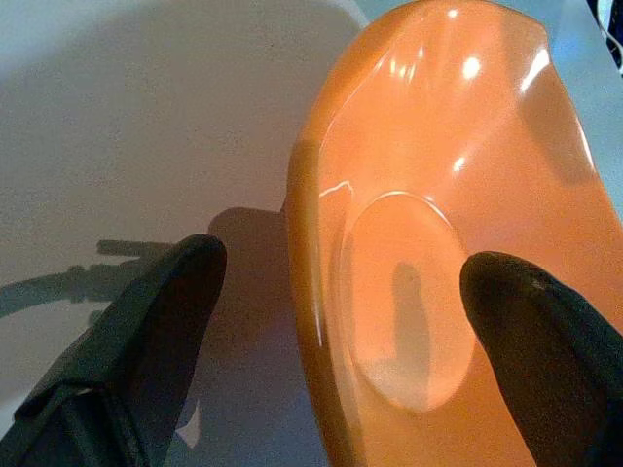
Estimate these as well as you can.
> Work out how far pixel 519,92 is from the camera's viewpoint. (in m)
Roughly 0.166 m.
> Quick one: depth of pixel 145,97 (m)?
Roughly 0.113 m.
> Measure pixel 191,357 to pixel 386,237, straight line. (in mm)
Roughly 89 mm.
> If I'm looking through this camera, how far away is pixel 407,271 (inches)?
Roughly 6.0 in.
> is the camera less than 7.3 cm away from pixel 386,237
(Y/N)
N.
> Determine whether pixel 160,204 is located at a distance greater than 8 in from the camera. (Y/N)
N.
